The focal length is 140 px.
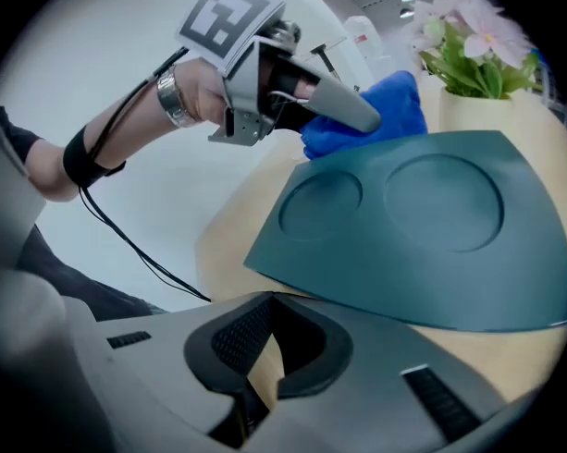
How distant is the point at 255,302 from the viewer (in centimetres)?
8.6

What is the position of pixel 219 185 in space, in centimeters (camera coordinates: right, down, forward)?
(-26.0, -16.9, 52.6)

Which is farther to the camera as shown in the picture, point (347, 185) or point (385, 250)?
point (347, 185)

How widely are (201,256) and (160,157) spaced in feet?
1.302

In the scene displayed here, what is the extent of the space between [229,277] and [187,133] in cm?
54.0

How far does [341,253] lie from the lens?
79 millimetres

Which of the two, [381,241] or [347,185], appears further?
[347,185]

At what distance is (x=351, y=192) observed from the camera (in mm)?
100

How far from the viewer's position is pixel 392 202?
0.305ft

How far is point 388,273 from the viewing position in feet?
0.194

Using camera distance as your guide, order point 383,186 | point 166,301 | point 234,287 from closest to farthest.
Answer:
point 383,186
point 234,287
point 166,301

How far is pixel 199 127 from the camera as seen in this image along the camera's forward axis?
41.6 centimetres

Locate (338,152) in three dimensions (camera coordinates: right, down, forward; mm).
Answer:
(59, -79, 135)

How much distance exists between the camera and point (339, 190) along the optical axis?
0.354 feet

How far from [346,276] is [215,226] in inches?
18.52

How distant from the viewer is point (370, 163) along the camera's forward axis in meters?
0.101

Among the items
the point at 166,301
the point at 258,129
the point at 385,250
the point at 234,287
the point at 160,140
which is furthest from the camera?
the point at 166,301

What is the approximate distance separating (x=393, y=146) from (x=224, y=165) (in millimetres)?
569

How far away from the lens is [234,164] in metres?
0.540

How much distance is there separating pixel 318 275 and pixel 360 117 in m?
0.137

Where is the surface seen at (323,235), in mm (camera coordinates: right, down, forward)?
(27, 6, 95)

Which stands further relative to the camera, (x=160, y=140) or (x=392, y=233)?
(x=160, y=140)

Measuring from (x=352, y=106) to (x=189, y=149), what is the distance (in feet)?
1.840
